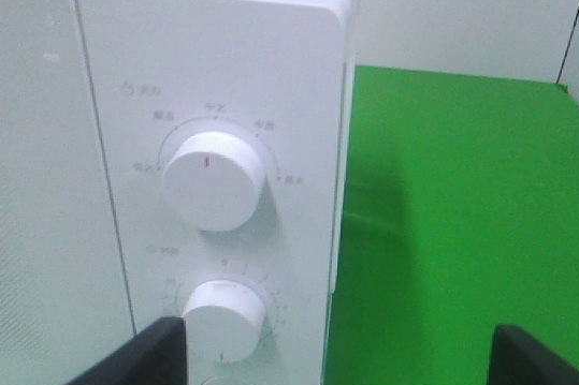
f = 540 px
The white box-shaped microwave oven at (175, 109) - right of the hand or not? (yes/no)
No.
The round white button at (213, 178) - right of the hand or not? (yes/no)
No.
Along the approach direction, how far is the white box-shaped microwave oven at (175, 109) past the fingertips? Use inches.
About 4.0 in.
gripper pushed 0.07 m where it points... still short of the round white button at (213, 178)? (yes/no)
Yes.
